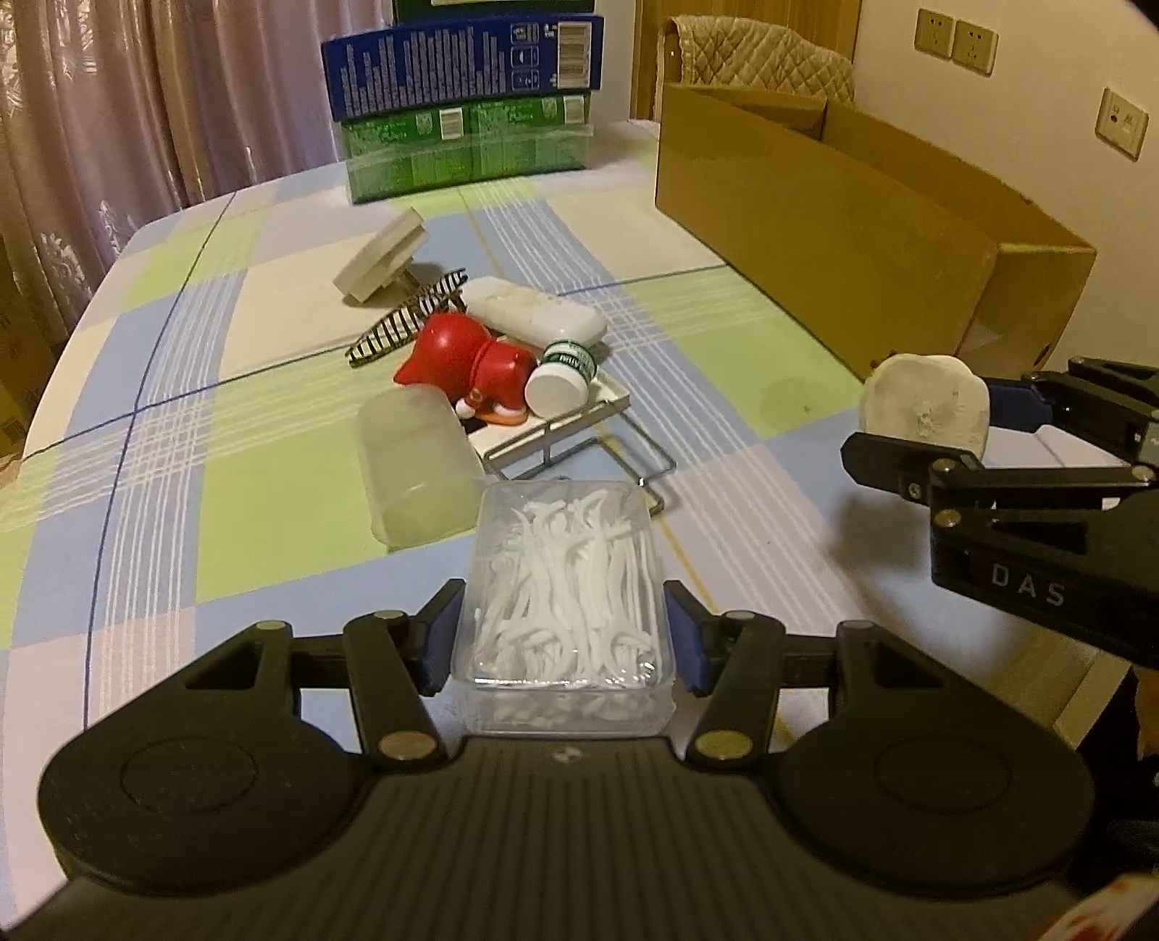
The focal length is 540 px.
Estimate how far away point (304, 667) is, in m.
0.09
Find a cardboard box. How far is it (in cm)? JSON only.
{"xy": [887, 243], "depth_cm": 24.9}
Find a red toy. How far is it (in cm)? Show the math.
Position in the image: (480, 373)
Endpoints: (415, 340), (525, 400)
Size in the image = √((525 − 415)² + (400 − 340)²) = 125 px
Actual size ≈ 6.6 cm
Depth = focal length × actual size / size in the image = 540 × 6.6 / 125 = 28.5 cm
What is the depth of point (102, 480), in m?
0.25
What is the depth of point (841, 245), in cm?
28.4
